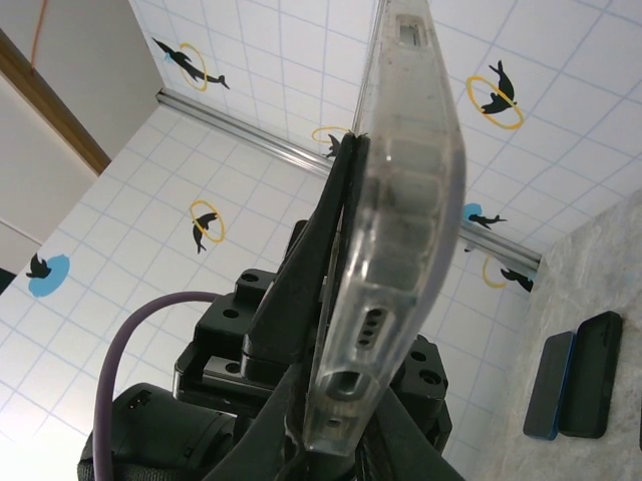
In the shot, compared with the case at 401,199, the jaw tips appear lower.
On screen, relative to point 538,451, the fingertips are higher.
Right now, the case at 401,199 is 6.2 centimetres from the gripper tips.
